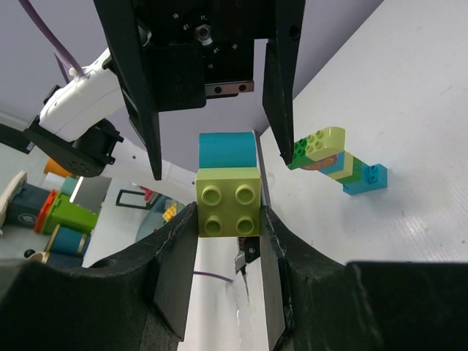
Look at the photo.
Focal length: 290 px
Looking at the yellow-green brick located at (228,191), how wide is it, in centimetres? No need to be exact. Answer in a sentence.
The yellow-green brick located at (228,191) is approximately 3 centimetres in width.
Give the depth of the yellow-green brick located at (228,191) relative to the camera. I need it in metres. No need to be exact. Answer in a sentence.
The yellow-green brick located at (228,191) appears at a camera distance of 0.14 metres.
